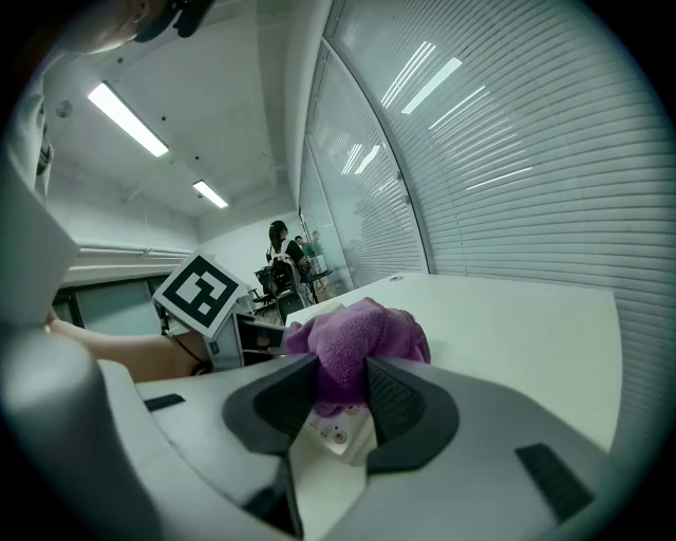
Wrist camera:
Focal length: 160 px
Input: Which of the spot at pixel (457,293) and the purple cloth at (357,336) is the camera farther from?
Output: spot at pixel (457,293)
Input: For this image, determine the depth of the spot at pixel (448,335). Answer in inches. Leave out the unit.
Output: 9.9
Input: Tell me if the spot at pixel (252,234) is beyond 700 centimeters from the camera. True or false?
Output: False
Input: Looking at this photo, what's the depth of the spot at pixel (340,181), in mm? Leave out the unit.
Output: 1152
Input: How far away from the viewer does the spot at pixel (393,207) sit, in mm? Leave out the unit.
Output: 708
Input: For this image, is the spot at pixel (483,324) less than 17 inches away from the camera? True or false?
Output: True
